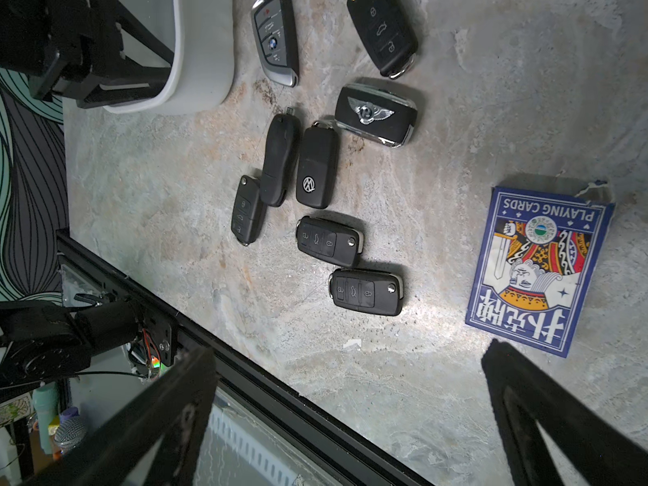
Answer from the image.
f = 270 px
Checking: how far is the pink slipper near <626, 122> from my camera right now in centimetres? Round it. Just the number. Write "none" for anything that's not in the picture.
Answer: none
What's the camera's distance to the surface at <141, 312> in centimetres? Round it. Just the number.
Answer: 43
Give me the range from the camera to the surface at <248, 281>. Give it in centimetres. Round it. Just the number.
Answer: 31
Locate a silver-edged key and estimate the distance from the camera (centimetres). Write "none" for anything that's not in the picture.
Answer: <273, 41>, 25 centimetres
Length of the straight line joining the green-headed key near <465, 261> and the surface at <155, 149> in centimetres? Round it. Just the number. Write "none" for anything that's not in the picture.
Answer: none
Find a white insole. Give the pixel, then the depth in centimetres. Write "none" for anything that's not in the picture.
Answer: none
